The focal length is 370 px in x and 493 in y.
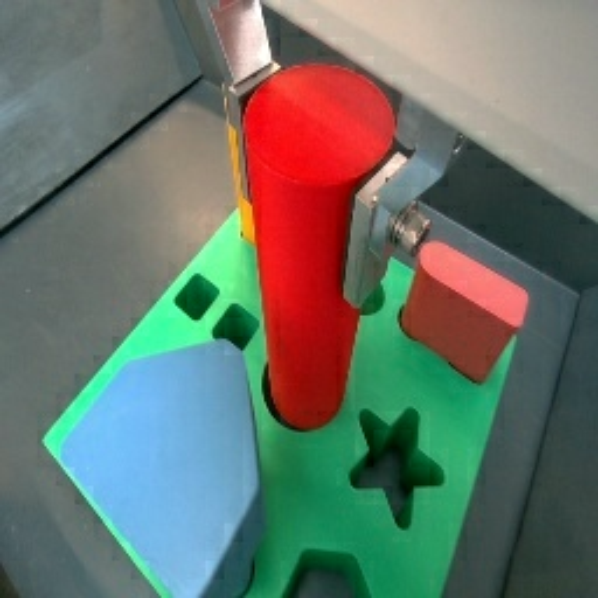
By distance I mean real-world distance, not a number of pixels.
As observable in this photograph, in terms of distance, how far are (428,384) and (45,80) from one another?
46.3 cm

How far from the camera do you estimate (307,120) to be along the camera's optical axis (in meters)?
0.121

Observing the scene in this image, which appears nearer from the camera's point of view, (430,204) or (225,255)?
(225,255)

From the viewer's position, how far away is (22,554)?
24.3 centimetres

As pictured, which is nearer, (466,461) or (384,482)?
(466,461)

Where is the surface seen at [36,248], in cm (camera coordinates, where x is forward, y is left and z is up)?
(37.0, 26.3, 3.9)

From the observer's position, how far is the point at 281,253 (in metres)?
0.134

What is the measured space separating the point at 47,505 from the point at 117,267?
16.7 cm

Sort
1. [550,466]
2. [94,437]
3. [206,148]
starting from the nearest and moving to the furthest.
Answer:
[94,437] → [550,466] → [206,148]

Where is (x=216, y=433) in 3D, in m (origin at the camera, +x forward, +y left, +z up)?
(0.122, 0.025, -0.034)

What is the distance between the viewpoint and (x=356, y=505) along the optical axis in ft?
0.677

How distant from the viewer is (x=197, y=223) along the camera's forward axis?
38.2cm

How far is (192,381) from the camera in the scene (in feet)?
0.427

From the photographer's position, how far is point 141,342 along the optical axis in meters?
0.259

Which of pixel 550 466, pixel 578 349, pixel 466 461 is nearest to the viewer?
pixel 466 461

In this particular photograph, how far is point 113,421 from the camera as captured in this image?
124mm

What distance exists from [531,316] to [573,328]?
0.105ft

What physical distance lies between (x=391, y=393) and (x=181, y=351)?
0.150 meters

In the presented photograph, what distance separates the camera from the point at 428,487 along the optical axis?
0.210 m

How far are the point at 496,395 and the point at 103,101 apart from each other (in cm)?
47.1

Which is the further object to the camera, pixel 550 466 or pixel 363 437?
pixel 550 466

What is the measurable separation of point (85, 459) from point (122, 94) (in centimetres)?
42.9

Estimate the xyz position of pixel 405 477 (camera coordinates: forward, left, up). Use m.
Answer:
(0.246, -0.077, -0.091)
